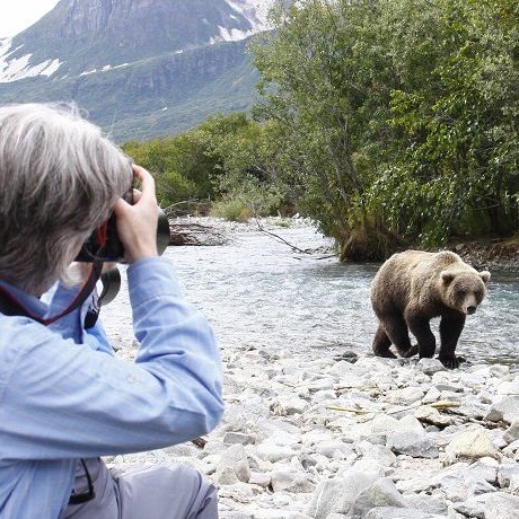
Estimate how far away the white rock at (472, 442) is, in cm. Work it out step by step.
Edges: (445, 447), (495, 441)
Physical span ≈ 27.8 cm
Apparent span = √((495 − 445)² + (447 − 441)²) = 50 px
Focal length ≈ 920 px
Distance from the camera = focal length × physical span ÷ apparent span = 920 × 27.8 ÷ 50 = 511.5 cm
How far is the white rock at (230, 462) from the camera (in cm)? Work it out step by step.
Edges: (233, 444), (233, 484)
Physical span ≈ 18.7 cm
Apparent span = 484 − 444 = 40 px
Distance from the camera = focal length × physical span ÷ apparent span = 920 × 18.7 ÷ 40 = 430.1 cm
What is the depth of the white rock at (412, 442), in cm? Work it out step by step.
Edges: (386, 440), (437, 446)
Physical span ≈ 29.2 cm
Apparent span = √((437 − 386)² + (446 − 440)²) = 51 px
Distance from the camera = focal length × physical span ÷ apparent span = 920 × 29.2 ÷ 51 = 526.7 cm
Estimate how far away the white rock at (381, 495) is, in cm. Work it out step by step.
Edges: (349, 512), (403, 499)
Physical span ≈ 22.1 cm
Apparent span = √((403 − 349)² + (512 − 499)²) = 56 px
Distance from the camera = focal length × physical span ÷ apparent span = 920 × 22.1 ÷ 56 = 363.1 cm
